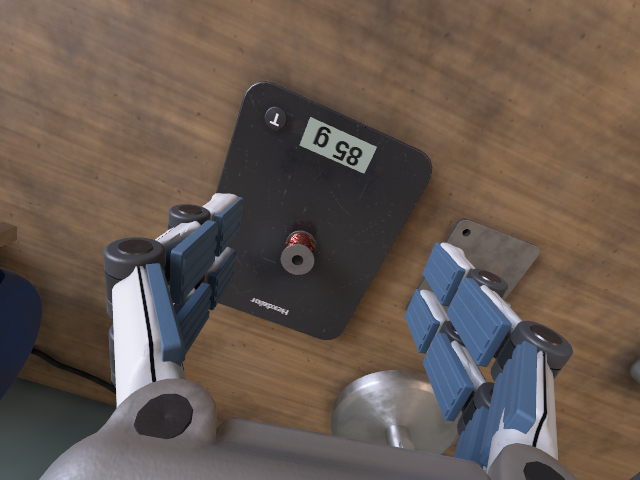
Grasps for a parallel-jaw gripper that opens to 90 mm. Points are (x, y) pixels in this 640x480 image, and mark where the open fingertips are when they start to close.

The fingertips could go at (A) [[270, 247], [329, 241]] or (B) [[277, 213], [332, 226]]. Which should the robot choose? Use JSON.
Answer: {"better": "A", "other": "slips"}

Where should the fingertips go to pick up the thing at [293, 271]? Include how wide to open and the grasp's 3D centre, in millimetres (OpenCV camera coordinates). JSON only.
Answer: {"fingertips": [[273, 241], [327, 253]], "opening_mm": 51, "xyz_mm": [-18, 7, 285]}

